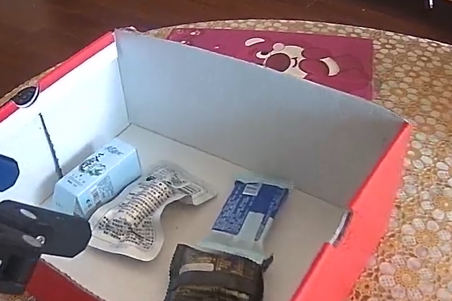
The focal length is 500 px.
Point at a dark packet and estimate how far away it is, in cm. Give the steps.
Pixel: (206, 280)
Edges: (169, 276), (263, 290)
Size in the image = sqrt((263 - 169)**2 + (290 - 276)**2) = 95 px
Real size ~ 6.8 cm
Distance from the camera = focal length * real size / size in the image = 500 * 6.8 / 95 = 35.8 cm
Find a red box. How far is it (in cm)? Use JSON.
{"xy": [216, 115], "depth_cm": 42.2}
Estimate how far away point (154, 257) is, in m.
0.381
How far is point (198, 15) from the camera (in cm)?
171.2
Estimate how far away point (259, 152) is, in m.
0.423
